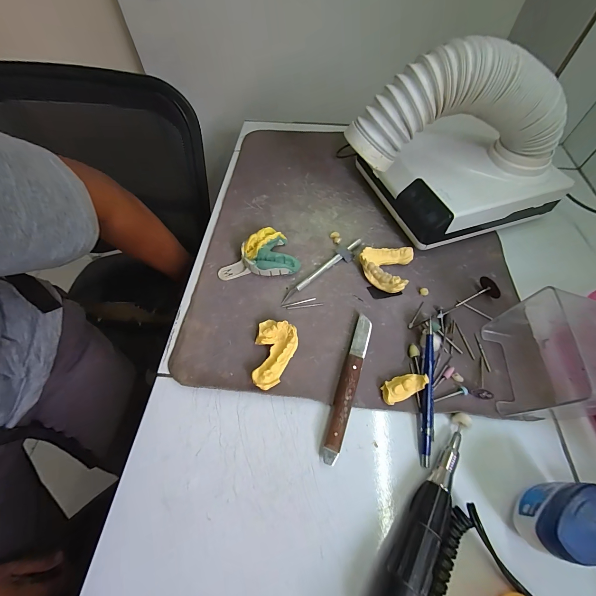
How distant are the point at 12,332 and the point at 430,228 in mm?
543

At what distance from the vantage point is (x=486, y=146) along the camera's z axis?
376 mm

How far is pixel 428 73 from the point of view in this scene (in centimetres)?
26.4

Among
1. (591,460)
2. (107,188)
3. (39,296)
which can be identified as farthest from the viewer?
(39,296)

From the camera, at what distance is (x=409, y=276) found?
35.6 centimetres

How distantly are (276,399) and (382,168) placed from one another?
268mm

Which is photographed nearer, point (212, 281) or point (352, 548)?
point (352, 548)

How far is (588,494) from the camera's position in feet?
0.65

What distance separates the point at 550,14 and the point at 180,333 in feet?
2.84

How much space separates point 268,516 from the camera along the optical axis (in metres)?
0.24

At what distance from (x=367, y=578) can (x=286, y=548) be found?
6.3 centimetres

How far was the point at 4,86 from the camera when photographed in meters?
0.50

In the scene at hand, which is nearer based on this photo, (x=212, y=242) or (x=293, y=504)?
(x=293, y=504)

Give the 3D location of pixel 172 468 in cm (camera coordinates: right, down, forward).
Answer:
(-11.3, 15.3, 25.6)

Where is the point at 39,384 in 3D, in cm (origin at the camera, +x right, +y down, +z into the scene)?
(-35.4, 11.8, 38.8)

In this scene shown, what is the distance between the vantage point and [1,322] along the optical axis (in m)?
0.34

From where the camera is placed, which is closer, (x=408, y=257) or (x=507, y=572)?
(x=507, y=572)

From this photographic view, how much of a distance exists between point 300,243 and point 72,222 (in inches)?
9.73

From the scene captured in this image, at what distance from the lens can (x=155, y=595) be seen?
21.5 cm

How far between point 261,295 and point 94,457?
40.7cm

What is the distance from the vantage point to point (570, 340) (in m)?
0.28

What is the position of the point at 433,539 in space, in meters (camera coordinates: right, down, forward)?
(0.099, 0.177, 0.208)

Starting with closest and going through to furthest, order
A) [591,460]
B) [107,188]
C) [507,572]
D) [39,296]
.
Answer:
[507,572], [591,460], [107,188], [39,296]
